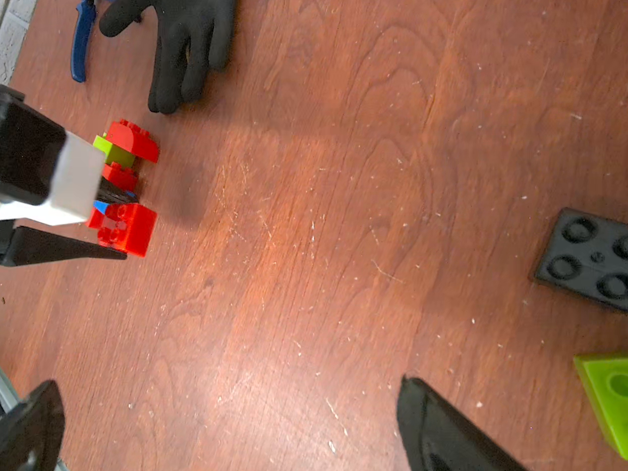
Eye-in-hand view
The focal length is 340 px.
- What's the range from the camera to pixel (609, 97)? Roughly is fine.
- About 19 cm
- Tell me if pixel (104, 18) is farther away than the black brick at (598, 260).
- Yes
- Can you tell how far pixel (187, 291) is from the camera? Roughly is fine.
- About 26 cm
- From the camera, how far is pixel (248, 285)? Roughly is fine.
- About 25 cm
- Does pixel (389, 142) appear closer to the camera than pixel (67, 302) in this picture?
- Yes
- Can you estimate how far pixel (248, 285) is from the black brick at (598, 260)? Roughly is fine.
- About 18 cm
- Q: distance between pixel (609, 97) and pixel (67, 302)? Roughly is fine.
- About 43 cm
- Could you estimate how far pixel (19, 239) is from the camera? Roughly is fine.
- About 17 cm
